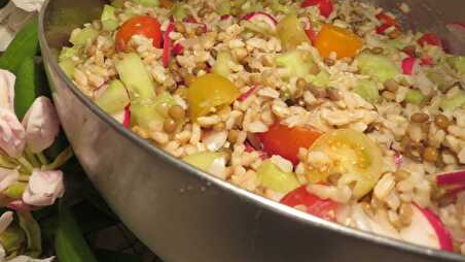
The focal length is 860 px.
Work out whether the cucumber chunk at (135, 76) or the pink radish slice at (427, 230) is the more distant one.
The cucumber chunk.
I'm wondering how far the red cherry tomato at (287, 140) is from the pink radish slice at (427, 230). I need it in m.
Around 0.061 metres.
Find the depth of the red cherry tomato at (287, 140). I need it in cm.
Around 31.5 centimetres.
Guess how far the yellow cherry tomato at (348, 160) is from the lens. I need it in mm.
Around 301 millimetres.
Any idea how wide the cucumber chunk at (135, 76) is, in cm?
Around 1.1 centimetres.
